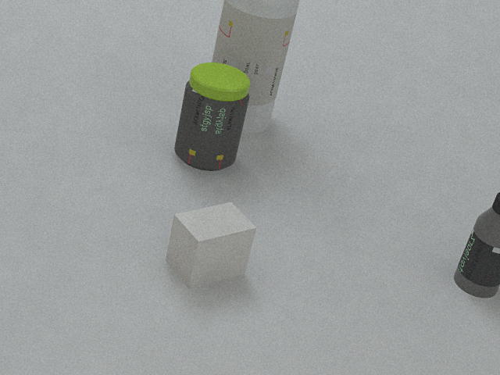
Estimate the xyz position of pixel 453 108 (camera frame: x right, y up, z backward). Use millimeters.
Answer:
(295, 114, -1310)

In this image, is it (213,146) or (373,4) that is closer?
(213,146)

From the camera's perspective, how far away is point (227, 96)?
3.221 ft

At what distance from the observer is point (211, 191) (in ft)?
3.284

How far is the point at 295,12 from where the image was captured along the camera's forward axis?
3.504 feet

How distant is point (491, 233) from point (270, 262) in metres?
0.222

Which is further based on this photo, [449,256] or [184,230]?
[449,256]

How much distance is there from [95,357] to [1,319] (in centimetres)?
9.0

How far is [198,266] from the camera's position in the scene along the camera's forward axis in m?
0.844

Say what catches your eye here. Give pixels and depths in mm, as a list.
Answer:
- jar (212, 116): 990 mm

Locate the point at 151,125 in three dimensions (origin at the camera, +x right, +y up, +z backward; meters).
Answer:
(-0.119, 0.075, -1.096)

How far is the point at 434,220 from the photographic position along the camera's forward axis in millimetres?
1044

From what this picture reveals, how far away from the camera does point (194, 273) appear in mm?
846

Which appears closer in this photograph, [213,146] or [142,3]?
[213,146]

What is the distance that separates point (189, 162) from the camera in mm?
1027

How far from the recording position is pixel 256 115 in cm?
111.6

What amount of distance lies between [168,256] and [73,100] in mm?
321

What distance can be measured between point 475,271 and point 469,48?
694 mm
